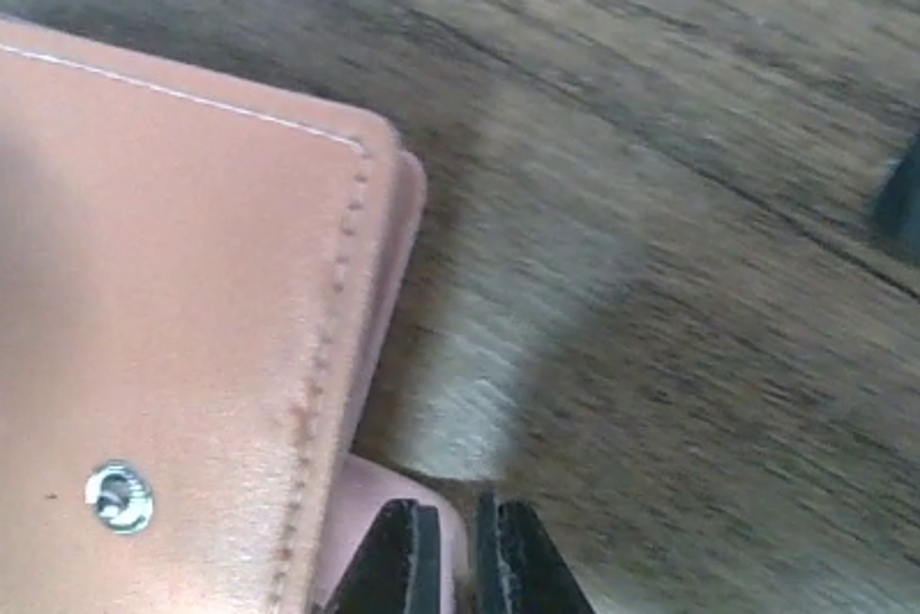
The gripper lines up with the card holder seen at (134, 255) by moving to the left.
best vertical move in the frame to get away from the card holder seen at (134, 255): down
